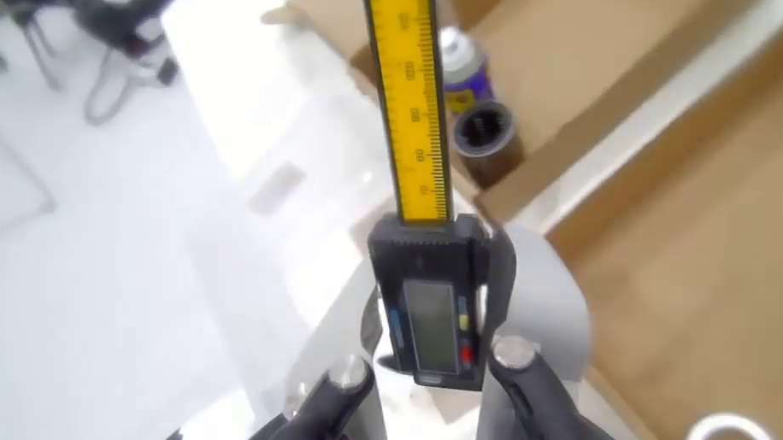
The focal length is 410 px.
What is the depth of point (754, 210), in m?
0.283
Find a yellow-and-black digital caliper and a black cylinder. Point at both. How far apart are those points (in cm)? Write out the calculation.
Yellow-and-black digital caliper: pixel (429, 256), depth ≈ 11.0 cm
Black cylinder: pixel (486, 134), depth ≈ 31.8 cm
Gap in the image plane ≈ 11.0 cm
Depth gap = 31.8 − 11.0 = 20.8 cm
Straight-line distance = √(gap in the image plane² + depth gap²) = √(11.0² + 20.8²) = 23.5 cm
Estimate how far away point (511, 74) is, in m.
0.395
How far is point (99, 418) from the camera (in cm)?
156.3
